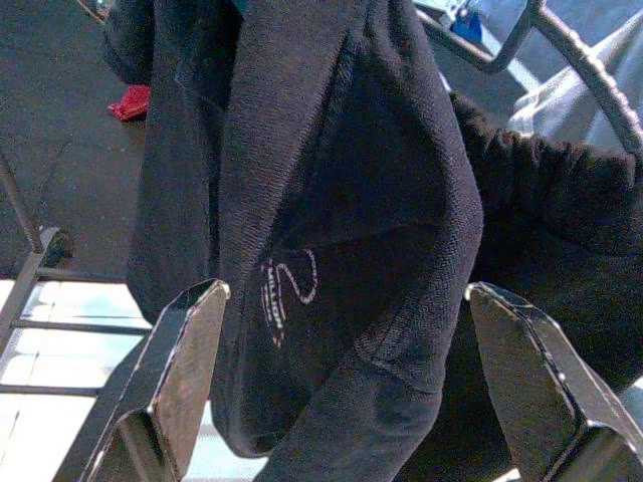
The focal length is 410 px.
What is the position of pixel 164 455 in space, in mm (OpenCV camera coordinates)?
(-28, 38, 72)

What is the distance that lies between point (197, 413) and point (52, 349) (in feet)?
2.884

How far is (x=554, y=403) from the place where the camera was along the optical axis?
0.071 m

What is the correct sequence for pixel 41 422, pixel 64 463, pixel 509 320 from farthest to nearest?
1. pixel 41 422
2. pixel 509 320
3. pixel 64 463

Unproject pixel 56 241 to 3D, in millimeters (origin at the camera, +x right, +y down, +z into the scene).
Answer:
(-580, 3, 884)

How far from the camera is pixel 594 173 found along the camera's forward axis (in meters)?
0.134

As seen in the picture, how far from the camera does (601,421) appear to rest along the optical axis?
0.064 meters

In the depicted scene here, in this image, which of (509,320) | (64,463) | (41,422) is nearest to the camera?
(64,463)

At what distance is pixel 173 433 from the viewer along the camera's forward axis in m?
0.073

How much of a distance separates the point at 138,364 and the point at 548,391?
7.4 cm

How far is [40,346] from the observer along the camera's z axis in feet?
2.570

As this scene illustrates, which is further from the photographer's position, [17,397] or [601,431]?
[17,397]

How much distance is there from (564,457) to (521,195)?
0.336 feet

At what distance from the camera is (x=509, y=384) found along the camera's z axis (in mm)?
88

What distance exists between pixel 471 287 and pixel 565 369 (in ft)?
0.138

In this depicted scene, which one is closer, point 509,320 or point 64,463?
point 64,463

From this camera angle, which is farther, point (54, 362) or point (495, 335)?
point (54, 362)

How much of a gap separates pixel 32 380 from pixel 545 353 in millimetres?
918

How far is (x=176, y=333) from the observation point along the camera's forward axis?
0.262 feet

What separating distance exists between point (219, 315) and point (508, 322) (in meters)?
0.069

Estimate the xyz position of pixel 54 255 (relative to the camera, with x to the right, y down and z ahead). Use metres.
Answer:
(-0.581, 0.033, 0.879)

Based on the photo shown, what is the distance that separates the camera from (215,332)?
10.0 cm

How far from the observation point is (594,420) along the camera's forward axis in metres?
0.064
